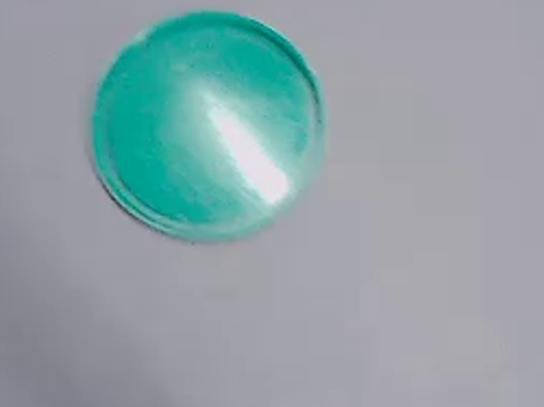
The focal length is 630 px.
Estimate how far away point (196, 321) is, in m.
0.212
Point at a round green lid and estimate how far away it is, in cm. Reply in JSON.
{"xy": [209, 103], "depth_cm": 23.0}
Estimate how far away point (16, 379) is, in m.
0.201
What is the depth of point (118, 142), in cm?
22.3
